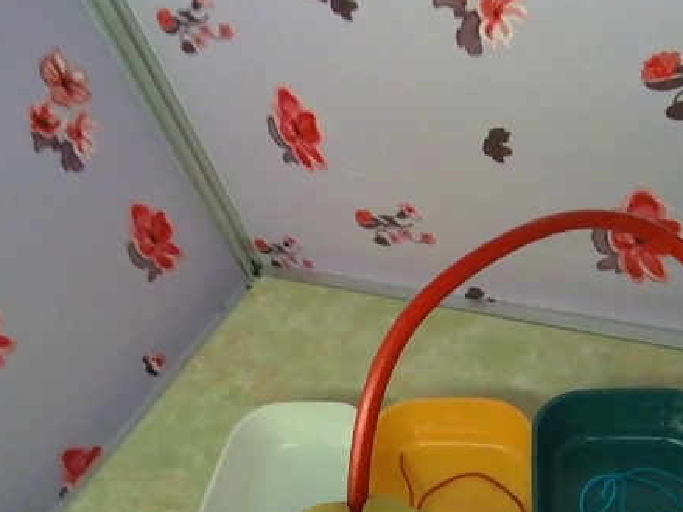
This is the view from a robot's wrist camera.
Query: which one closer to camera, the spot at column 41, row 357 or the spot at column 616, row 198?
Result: the spot at column 616, row 198
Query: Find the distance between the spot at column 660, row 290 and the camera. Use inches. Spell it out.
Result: twenty-six inches
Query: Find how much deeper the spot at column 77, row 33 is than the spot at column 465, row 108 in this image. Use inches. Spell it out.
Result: five inches
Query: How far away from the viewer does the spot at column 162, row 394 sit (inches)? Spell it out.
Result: thirty-three inches
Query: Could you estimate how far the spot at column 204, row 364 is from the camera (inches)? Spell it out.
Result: thirty-four inches
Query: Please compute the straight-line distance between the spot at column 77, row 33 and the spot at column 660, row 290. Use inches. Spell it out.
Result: twenty-nine inches
